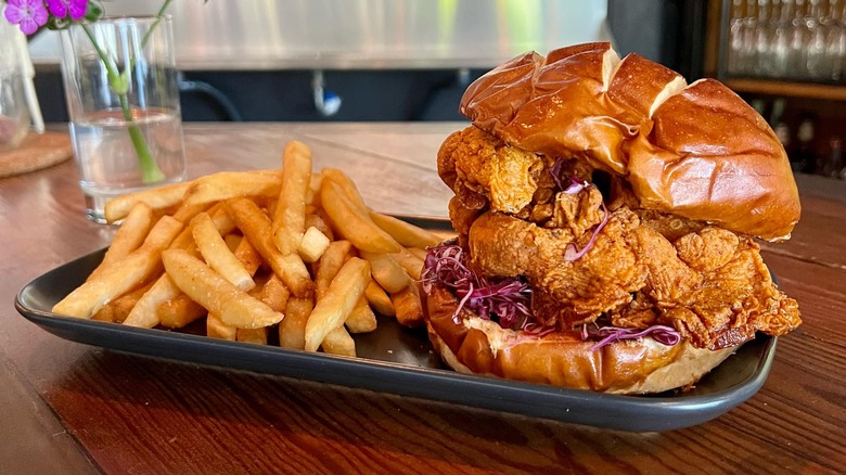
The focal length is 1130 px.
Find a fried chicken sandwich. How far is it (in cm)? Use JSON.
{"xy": [605, 226], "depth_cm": 38.4}
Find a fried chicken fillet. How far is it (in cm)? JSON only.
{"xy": [617, 256], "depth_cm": 37.9}
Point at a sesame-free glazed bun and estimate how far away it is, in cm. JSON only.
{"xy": [645, 135], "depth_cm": 37.4}
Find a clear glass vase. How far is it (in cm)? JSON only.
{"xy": [122, 105], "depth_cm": 59.9}
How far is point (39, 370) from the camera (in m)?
0.43
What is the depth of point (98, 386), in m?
0.41
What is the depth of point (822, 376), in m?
0.41
